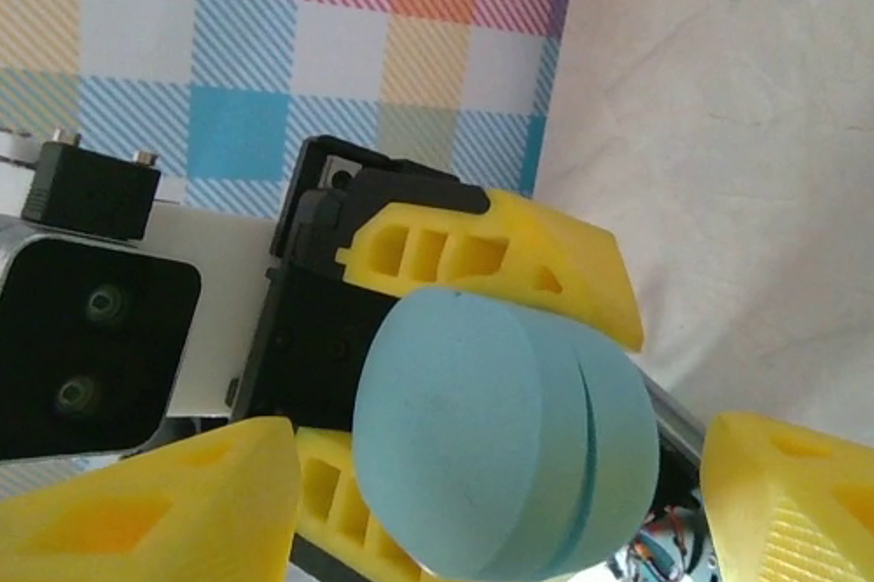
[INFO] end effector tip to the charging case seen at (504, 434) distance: 3 millimeters
